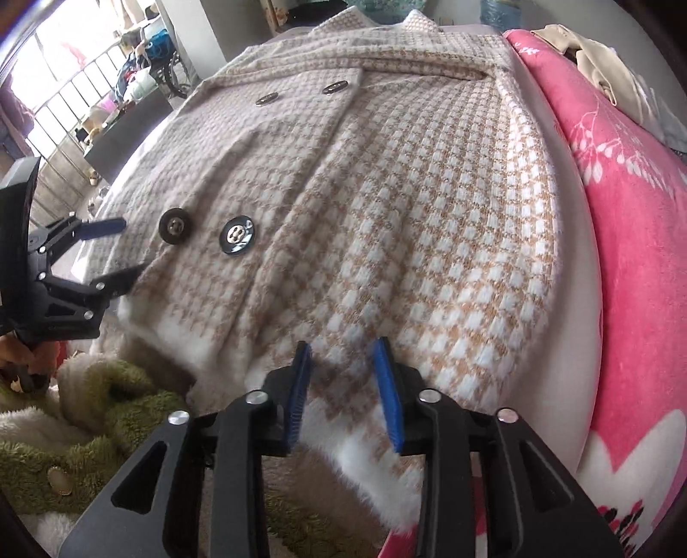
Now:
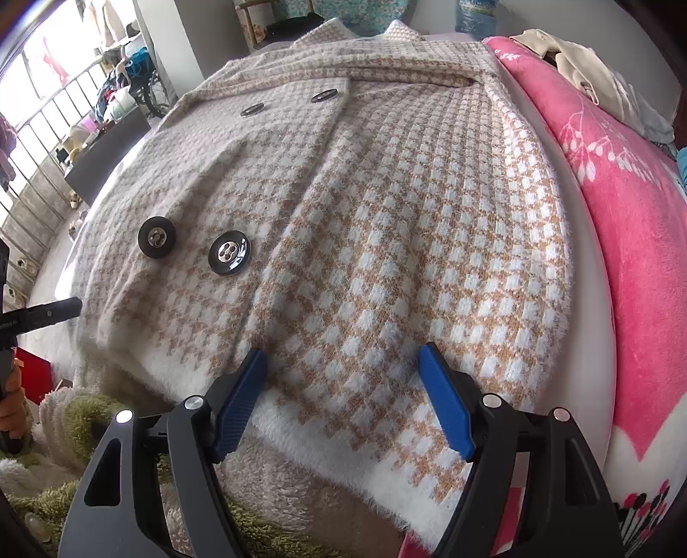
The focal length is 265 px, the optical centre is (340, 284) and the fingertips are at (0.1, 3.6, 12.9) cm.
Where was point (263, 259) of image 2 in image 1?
[265, 241]
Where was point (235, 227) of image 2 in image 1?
[243, 212]
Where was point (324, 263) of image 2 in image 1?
[319, 247]
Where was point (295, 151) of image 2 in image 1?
[302, 142]
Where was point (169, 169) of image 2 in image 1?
[188, 155]
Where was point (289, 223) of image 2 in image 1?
[290, 210]
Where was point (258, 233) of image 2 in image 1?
[263, 218]
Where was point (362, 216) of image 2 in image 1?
[357, 206]
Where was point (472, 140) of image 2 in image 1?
[475, 134]
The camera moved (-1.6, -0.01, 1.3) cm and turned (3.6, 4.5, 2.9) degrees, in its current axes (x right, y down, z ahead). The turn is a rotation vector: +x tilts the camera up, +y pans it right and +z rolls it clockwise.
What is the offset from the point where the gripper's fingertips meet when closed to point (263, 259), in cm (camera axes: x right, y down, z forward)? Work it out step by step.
Match in image 1: (265, 241)
Lens distortion: small
Corrected for the turn = (265, 241) rotated by (-3.6, -4.5, -2.9) degrees = (241, 261)
Disparity in x = 241 - 263 = -22 px
Pixels from centre = 241 - 340 = -99 px
Depth = (focal length · move right - pixels from centre · move ahead) / disparity = (265 · (-1.6) - (-99) · 1.3) / (-22) = (-424 - (-128.7)) / (-22) = -295.3 / (-22) = 13.4 cm
Right of the camera ≈ -4.1 cm
Down from the camera ≈ -1.3 cm
From the fingertips = (right, down, depth) - fingertips = (-4.1, -1.3, 13.4) - (0.1, 3.6, 12.9) = (-4.2, -4.9, 0.5) cm
Between the fingers? no
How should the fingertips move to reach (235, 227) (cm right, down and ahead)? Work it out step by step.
Match in image 1: (243, 212)
Lens distortion: small
Corrected for the turn = (243, 212) rotated by (-3.6, -4.5, -2.9) degrees = (217, 233)
Disparity in x = 217 - 235 = -18 px
Pixels from centre = 217 - 340 = -123 px
Depth = (focal length · move right - pixels from centre · move ahead) / disparity = (265 · (-1.6) - (-123) · 1.3) / (-18) = (-424 - (-159.9)) / (-18) = -264.1 / (-18) = 14.7 cm
Right of the camera ≈ -6.3 cm
Down from the camera ≈ -3.4 cm
From the fingertips = (right, down, depth) - fingertips = (-6.3, -3.4, 14.7) - (0.1, 3.6, 12.9) = (-6.4, -7.0, 1.8) cm
Between the fingers? no
